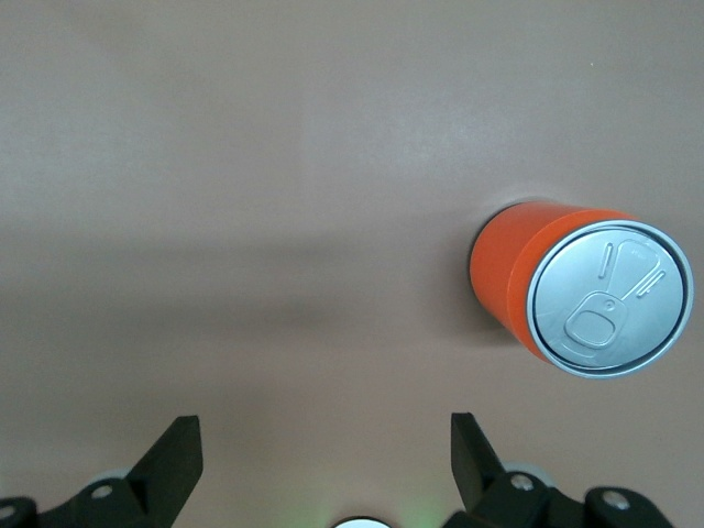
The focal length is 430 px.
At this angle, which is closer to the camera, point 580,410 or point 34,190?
point 34,190

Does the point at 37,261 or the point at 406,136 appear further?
the point at 37,261

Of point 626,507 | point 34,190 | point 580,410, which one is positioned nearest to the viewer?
point 626,507

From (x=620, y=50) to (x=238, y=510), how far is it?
0.914 meters

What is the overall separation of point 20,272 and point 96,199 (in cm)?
17.3

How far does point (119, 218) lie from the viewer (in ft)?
2.055

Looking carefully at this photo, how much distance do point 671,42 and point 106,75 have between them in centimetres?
76.5

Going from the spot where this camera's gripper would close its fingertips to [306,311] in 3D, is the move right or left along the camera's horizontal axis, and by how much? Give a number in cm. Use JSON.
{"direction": "left", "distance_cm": 6.3}

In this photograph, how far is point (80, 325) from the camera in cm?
66.2

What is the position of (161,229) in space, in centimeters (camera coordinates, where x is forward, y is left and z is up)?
(62.8, 28.7, 5.4)

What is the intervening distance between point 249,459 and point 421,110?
24.00 inches

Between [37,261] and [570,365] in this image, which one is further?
[37,261]

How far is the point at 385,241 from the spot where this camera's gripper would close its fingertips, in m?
0.472

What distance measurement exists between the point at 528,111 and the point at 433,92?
0.435 feet

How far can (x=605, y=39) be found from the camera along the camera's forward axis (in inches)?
22.00

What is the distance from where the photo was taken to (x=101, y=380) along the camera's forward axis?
2.233 feet

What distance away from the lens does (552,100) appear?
0.576m

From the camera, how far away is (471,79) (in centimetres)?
57.4

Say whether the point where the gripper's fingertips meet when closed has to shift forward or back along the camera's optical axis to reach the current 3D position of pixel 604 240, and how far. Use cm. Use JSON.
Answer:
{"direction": "forward", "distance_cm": 24.4}

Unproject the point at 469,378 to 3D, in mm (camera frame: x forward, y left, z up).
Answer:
(663, -178, -177)

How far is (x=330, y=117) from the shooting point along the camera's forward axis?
589 millimetres

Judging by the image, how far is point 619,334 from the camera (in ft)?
1.398

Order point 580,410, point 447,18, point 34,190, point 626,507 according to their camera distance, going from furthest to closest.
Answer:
point 580,410
point 34,190
point 447,18
point 626,507

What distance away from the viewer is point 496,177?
23.59 inches

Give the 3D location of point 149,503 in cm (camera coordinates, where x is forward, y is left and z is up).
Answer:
(11.6, 5.6, -6.5)

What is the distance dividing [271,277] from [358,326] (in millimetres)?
150

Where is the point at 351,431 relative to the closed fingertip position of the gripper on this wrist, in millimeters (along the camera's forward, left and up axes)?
(523, -6, -209)
